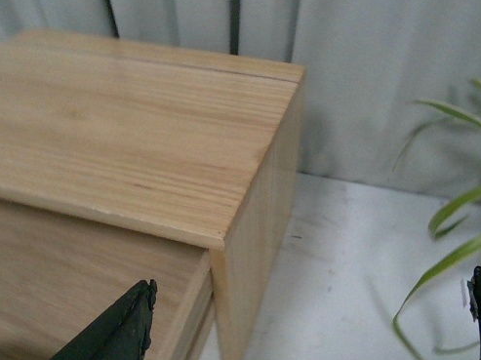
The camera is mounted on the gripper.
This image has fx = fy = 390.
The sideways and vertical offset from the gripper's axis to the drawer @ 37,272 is 19.3 cm left and 14.1 cm down.
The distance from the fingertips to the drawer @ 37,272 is 28.9 cm.
